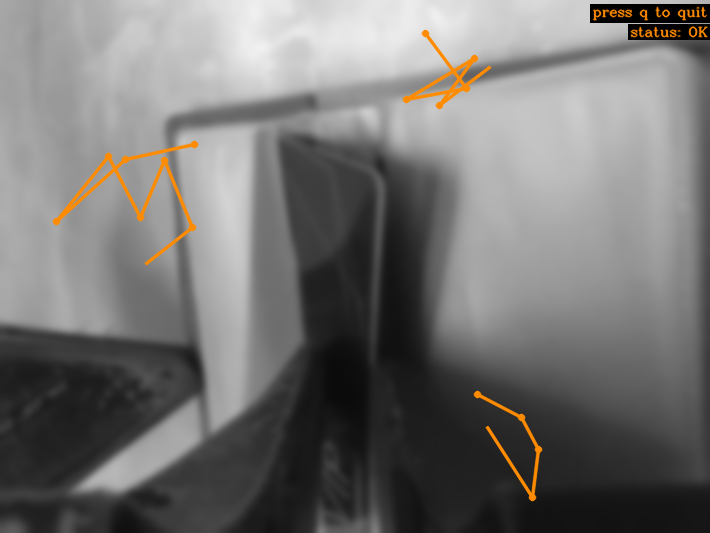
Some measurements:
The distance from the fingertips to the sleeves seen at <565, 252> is 5.8 centimeters.
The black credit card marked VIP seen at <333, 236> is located 2.7 centimeters from the end effector's fingertips.
